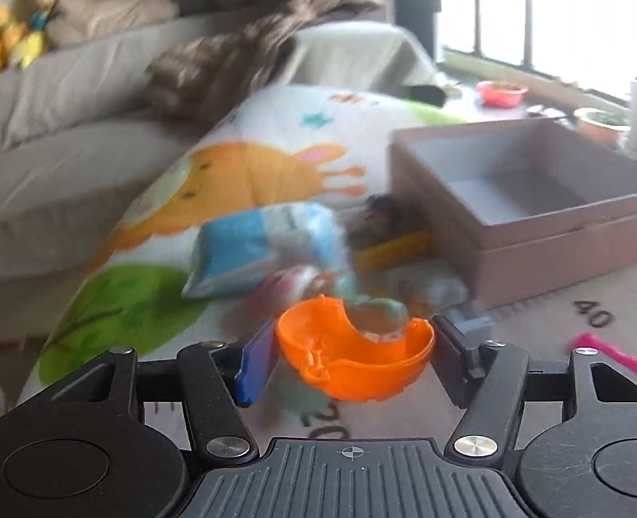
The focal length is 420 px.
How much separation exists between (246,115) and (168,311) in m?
0.393

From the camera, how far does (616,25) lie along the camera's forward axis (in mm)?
1745

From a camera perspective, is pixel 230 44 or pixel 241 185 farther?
pixel 230 44

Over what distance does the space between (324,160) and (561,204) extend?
0.914 ft

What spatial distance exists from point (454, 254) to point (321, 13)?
2.916ft

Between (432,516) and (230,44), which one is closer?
(432,516)

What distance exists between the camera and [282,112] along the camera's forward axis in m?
0.595

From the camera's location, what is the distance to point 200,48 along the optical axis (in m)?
1.030

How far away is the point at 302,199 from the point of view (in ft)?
1.430

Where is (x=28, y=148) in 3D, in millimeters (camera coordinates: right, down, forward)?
(-940, -328, 1082)

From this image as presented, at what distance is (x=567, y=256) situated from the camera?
0.850 ft

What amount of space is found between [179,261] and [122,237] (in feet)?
0.314

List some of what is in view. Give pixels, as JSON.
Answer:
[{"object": "orange shell", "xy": [356, 355]}]

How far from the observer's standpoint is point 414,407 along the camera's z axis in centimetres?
22.0

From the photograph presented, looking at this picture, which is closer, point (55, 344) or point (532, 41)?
point (55, 344)

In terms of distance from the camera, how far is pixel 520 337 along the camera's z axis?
24.8 centimetres

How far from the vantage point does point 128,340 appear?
274mm

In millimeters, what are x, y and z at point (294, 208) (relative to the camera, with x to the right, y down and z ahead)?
(-19, -39, 329)
